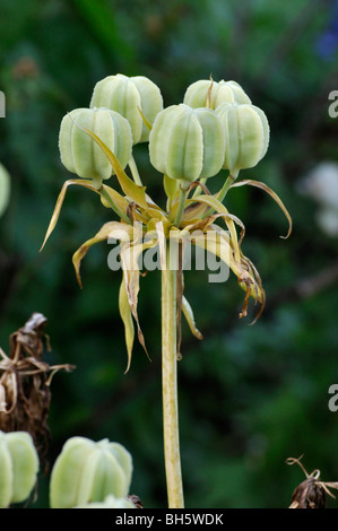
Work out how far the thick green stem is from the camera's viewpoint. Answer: about 42.1 cm
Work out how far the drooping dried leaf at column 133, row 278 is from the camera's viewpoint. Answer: about 44.2 cm
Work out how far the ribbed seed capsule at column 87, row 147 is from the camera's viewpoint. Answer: about 45.3 cm
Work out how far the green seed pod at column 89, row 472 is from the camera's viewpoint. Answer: about 38.9 cm
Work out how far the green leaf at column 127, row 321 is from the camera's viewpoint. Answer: about 45.5 cm
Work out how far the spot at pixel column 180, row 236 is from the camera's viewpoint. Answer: about 45.1 cm
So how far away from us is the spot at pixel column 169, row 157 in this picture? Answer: about 44.9 cm
